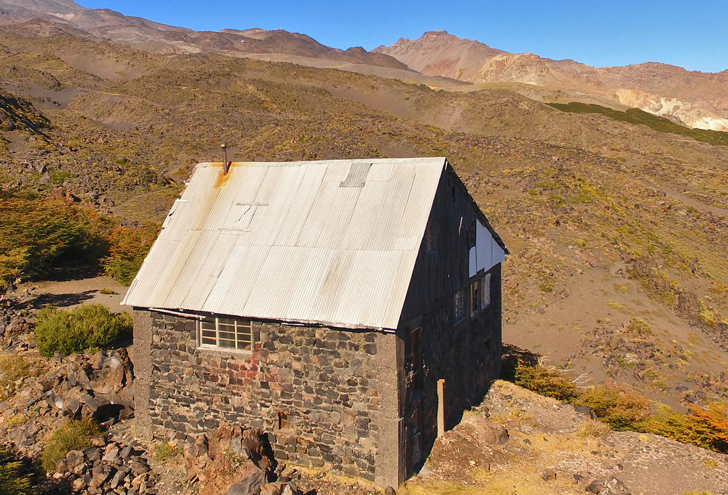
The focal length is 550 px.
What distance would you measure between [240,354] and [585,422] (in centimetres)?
1016

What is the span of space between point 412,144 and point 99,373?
49357mm

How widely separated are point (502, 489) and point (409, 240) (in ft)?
19.6

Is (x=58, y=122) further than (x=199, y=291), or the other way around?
(x=58, y=122)

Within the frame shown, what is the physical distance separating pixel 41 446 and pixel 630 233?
1542 inches

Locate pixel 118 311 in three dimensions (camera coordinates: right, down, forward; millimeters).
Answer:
(-8629, 2232, 19078)

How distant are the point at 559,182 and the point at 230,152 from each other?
3497cm

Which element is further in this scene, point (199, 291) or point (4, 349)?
point (4, 349)

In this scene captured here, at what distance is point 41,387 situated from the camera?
14.7 meters

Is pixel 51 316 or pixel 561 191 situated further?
pixel 561 191

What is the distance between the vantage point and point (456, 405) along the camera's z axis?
52.5ft

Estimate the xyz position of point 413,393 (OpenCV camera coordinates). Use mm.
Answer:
(1083, 3270, 12930)

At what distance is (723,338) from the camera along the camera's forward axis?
31.2 metres

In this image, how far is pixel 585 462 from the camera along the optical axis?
14.8m

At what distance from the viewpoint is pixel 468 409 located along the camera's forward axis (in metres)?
17.0

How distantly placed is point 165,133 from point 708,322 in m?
60.0

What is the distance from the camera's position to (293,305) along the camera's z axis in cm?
1244

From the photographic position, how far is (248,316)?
1252 cm

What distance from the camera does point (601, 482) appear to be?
44.6ft

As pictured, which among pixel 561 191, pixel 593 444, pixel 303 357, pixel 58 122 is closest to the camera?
pixel 303 357

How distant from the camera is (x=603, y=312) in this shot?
3121 centimetres

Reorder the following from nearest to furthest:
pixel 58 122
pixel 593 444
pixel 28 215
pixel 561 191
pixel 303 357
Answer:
pixel 303 357 < pixel 593 444 < pixel 28 215 < pixel 561 191 < pixel 58 122

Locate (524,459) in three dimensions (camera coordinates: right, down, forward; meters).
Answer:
(3.97, 5.27, 14.69)
